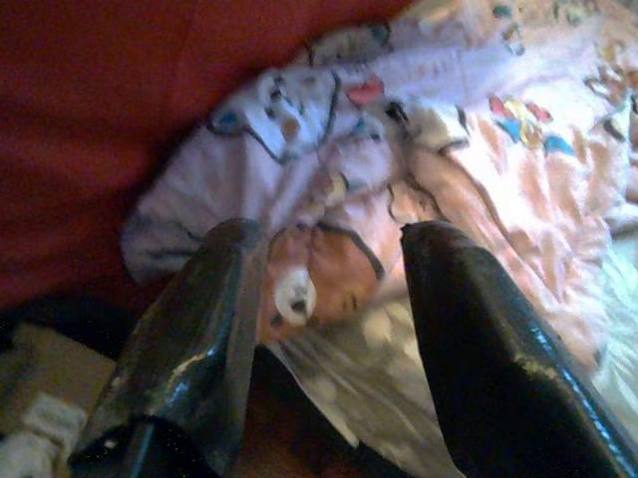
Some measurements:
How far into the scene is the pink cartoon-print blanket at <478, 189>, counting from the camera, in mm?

449 mm

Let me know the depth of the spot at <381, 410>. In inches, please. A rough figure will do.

18 in

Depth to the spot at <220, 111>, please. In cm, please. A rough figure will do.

50 cm

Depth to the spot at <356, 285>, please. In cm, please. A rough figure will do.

39 cm

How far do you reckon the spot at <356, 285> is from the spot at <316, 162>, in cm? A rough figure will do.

16 cm

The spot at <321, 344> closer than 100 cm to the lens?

Yes

